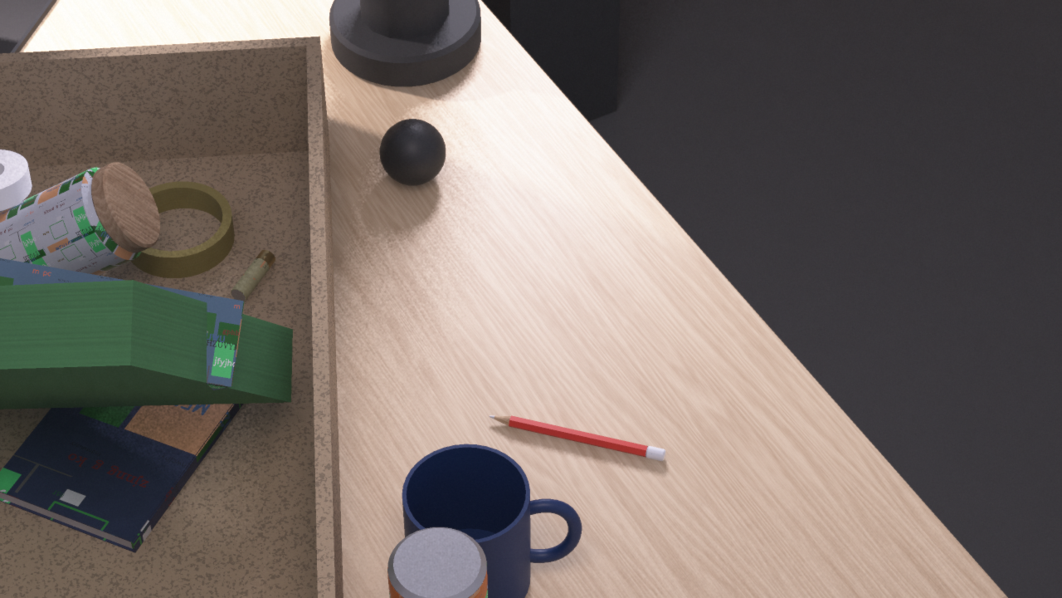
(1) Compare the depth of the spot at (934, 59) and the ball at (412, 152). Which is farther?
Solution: The spot at (934, 59) is further.
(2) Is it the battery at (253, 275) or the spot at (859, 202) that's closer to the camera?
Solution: The battery at (253, 275) is in front.
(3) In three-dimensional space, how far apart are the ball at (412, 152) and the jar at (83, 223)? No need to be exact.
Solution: Close to 30 cm.
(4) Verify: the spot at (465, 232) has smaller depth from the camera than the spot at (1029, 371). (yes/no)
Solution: Yes
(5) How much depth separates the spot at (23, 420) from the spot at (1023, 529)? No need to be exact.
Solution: Depth difference is 94 cm.
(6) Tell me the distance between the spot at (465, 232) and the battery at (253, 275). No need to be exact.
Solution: Close to 18 cm.
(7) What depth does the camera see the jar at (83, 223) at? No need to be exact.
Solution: The jar at (83, 223) sits about 171 cm away.
